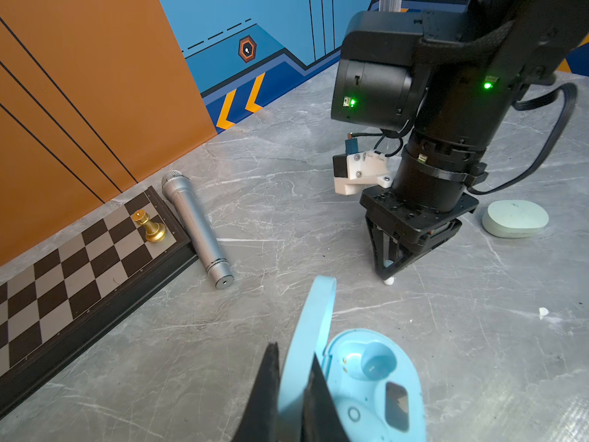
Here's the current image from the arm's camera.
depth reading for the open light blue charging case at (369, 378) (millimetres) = 102
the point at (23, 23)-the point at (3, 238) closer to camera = point at (23, 23)
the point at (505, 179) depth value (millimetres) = 358
